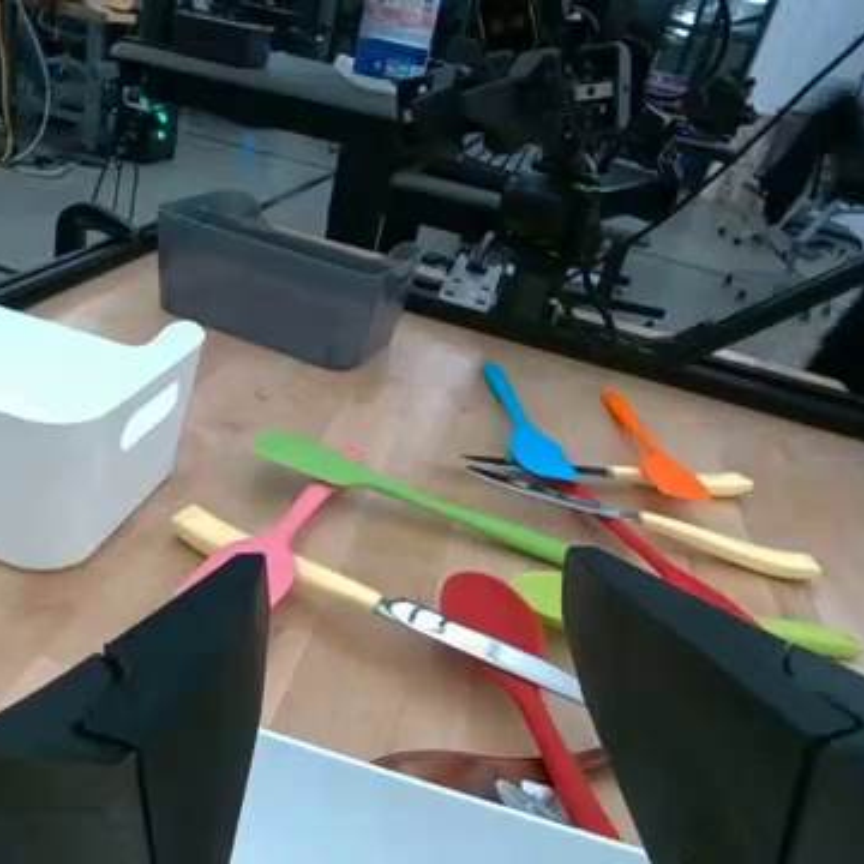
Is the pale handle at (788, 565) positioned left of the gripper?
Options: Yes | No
No
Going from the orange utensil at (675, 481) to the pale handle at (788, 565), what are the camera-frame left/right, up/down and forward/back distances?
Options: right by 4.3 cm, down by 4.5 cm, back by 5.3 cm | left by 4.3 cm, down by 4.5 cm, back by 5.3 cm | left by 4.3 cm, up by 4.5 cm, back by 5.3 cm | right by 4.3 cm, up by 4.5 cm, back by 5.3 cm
right by 4.3 cm, down by 4.5 cm, back by 5.3 cm
